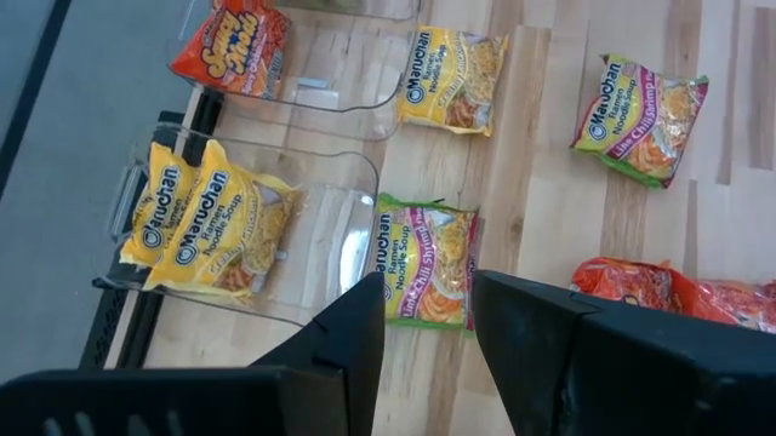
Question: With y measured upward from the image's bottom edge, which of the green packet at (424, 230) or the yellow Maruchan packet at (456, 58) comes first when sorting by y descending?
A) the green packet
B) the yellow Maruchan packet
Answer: B)

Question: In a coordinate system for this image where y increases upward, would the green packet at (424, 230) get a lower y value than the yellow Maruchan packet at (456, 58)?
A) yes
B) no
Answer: A)

